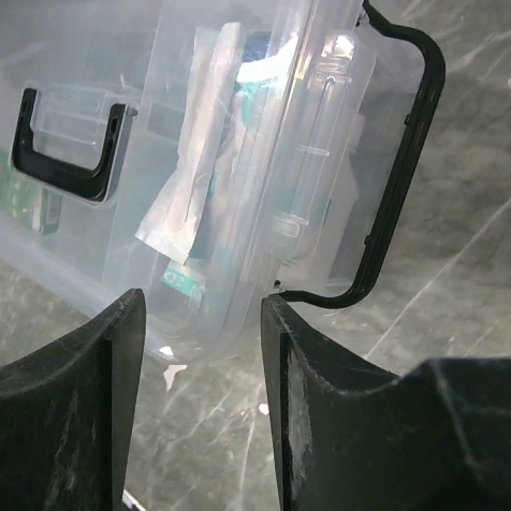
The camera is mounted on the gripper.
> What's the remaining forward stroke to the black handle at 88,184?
around 0.048 metres
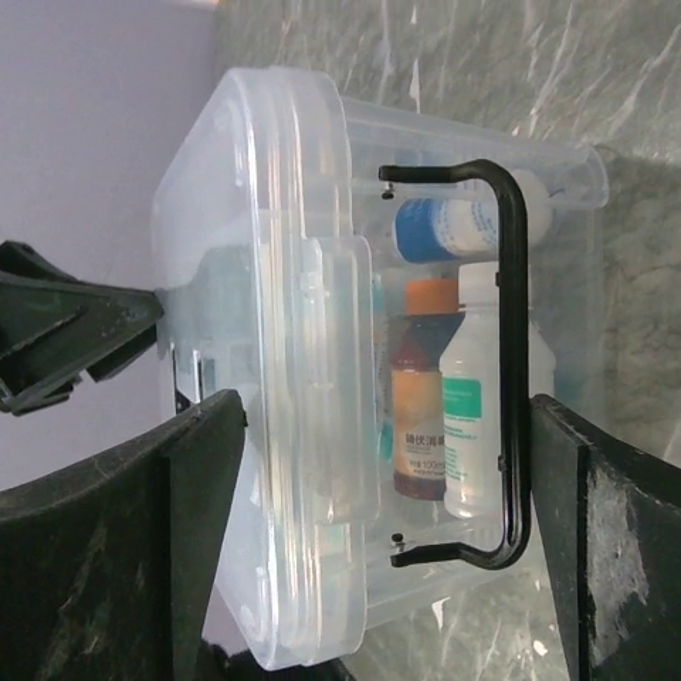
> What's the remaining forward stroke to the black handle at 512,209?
around 0.033 metres
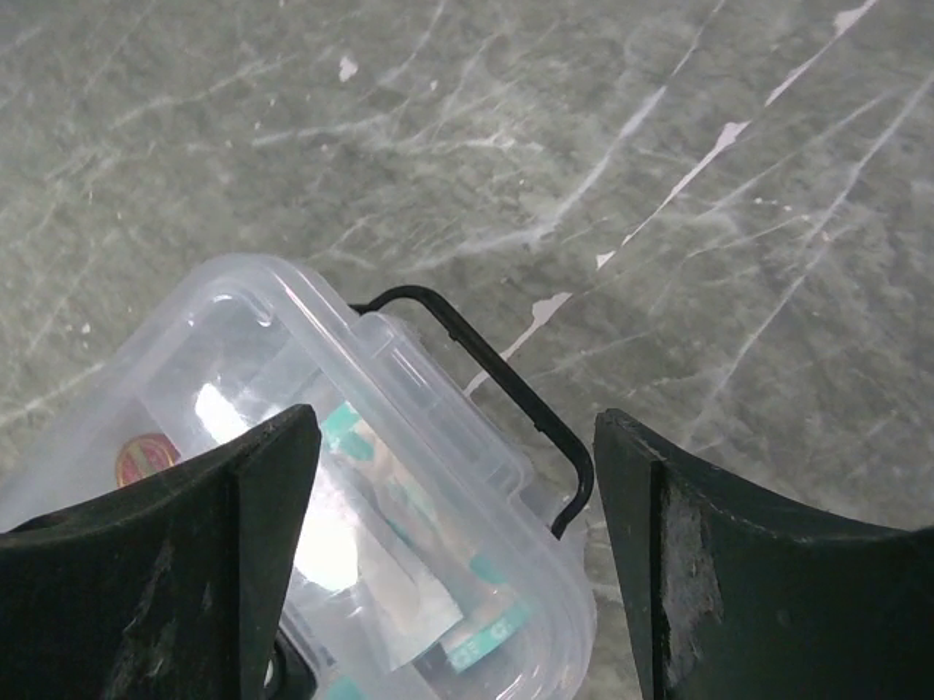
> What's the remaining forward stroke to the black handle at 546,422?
around 0.068 metres
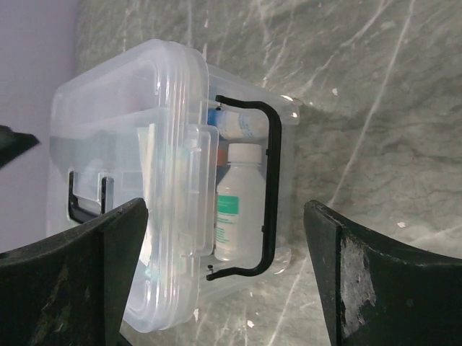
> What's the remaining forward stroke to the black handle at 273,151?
around 0.037 metres
